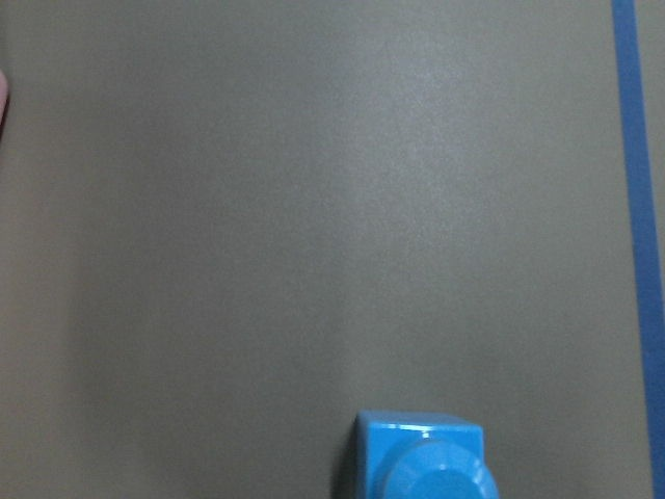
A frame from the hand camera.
The segment joining the surface at 182,211 and the surface at 182,409 has a length of 0.070 m.
Looking through the camera, the surface at 182,409 is about 0.161 m away.
Measured from the camera, the surface at 206,64 is 0.193 m away.
The surface at 282,335 lies at roughly 0.168 m from the camera.
The estimated depth of the surface at 365,238 from the camera is 0.177 m.
